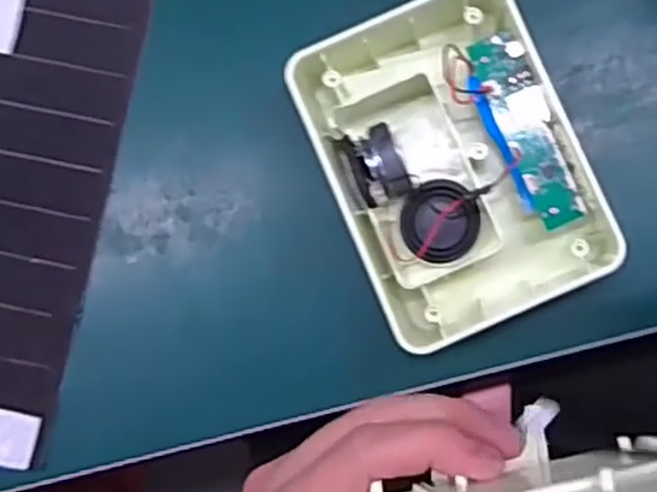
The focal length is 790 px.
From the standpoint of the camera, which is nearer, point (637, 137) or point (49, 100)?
point (637, 137)

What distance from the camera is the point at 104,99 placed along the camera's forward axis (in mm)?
407

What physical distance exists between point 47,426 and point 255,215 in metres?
0.141

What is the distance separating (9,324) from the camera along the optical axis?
0.422 meters

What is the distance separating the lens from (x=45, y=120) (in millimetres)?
414

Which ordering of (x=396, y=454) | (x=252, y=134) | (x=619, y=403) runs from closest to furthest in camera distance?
(x=396, y=454), (x=252, y=134), (x=619, y=403)

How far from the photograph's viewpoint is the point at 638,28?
365 mm

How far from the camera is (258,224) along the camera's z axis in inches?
15.56

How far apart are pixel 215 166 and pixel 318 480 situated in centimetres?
18.5

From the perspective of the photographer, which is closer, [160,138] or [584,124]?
[584,124]

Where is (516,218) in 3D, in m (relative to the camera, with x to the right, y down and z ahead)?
(0.091, -0.014, 0.371)

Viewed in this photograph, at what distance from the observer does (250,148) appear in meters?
0.399

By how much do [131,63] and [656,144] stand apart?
0.263 metres

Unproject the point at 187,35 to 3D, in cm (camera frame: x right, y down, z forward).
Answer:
(-6.9, -10.7, 40.2)

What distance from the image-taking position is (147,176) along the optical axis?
404 millimetres

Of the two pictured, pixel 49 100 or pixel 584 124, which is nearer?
pixel 584 124

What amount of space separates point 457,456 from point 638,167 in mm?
180

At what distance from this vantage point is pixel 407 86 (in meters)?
0.348

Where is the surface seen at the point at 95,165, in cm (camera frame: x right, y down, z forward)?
(-11.1, -4.1, 40.7)

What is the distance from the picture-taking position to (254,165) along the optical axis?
39.8 cm

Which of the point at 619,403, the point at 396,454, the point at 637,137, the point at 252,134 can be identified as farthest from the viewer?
the point at 619,403

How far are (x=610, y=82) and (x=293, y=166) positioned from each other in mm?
162
